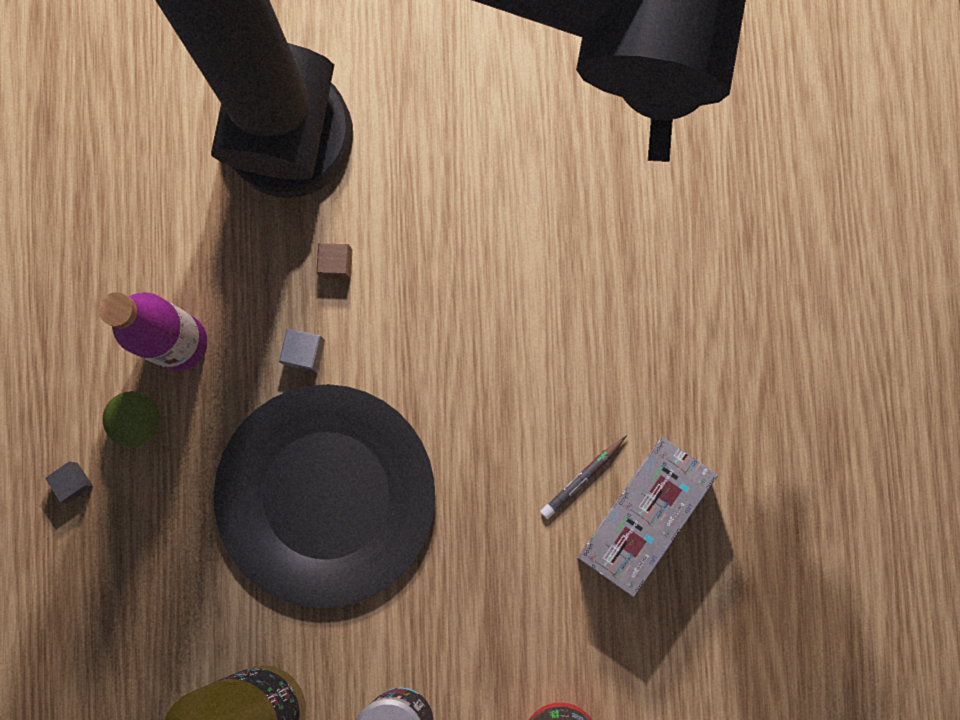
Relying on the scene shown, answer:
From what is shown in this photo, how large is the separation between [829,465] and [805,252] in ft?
0.712

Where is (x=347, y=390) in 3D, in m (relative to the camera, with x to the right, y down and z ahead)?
(-0.134, 0.031, 1.567)

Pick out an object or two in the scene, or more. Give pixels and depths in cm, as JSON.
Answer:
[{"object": "marker", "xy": [580, 480], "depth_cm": 154.8}, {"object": "plate", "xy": [324, 496], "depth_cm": 156.7}]

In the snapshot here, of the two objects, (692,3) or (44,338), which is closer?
(692,3)

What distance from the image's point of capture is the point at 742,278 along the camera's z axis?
1.575 m

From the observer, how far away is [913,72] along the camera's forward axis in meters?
1.590

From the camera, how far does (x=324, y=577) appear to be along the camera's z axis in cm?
155.1

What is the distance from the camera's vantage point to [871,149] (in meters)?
1.583

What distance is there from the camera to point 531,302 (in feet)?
5.194

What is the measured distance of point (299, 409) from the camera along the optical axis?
157.1 centimetres

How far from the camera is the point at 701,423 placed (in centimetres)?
156.0

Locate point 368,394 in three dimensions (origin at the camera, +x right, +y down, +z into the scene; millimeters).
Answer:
(-113, 35, 1566)

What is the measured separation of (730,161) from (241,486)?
1.963 feet

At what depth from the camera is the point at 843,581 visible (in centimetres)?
153.5

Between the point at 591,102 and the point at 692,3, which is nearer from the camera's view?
the point at 692,3

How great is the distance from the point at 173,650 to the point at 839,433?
0.704 metres

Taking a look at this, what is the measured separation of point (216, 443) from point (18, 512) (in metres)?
0.215

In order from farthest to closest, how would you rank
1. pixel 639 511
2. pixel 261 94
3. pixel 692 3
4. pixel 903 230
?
pixel 903 230 > pixel 639 511 > pixel 261 94 > pixel 692 3
